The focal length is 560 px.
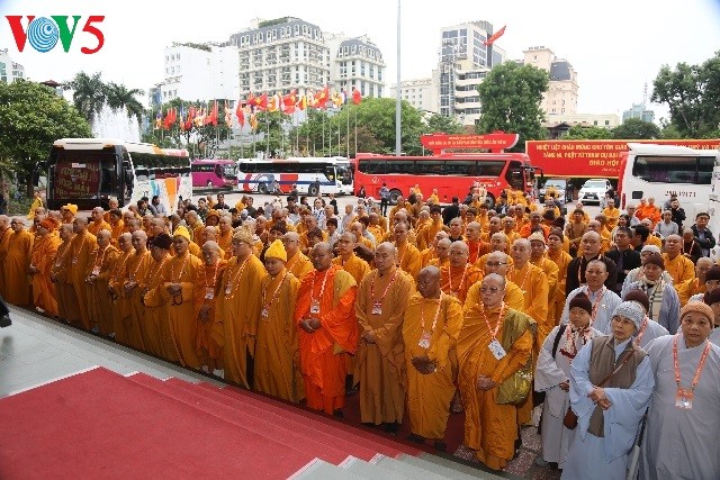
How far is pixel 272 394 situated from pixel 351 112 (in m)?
53.3

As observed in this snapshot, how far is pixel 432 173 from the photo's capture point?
2753 centimetres

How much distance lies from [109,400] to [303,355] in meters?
1.85

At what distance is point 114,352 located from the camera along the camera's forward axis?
4.99 metres

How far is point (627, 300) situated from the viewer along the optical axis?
3.64 m

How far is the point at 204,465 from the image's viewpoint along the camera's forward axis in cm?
266

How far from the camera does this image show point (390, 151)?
56.5 m

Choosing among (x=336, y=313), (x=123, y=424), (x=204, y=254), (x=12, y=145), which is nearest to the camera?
(x=123, y=424)

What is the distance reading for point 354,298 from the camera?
16.1ft

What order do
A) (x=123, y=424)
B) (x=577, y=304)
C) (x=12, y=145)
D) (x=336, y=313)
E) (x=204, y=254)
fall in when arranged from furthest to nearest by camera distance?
1. (x=12, y=145)
2. (x=204, y=254)
3. (x=336, y=313)
4. (x=577, y=304)
5. (x=123, y=424)

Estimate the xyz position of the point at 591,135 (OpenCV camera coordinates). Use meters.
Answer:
(21.57, -9.76, 51.81)

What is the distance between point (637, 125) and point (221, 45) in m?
38.9

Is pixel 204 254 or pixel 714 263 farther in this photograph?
pixel 204 254

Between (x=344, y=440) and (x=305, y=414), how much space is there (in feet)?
3.34

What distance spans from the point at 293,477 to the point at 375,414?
7.23ft

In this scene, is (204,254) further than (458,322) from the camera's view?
Yes

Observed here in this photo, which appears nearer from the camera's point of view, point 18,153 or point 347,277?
point 347,277

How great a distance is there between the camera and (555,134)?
71188 millimetres

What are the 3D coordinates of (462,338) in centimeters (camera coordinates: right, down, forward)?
(77, 74, 416)

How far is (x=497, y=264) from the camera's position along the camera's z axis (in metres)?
4.87

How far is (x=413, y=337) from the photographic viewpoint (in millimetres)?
4312

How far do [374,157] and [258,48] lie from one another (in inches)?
1287

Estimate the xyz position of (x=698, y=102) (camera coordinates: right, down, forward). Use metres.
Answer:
(11.00, -4.46, 18.06)
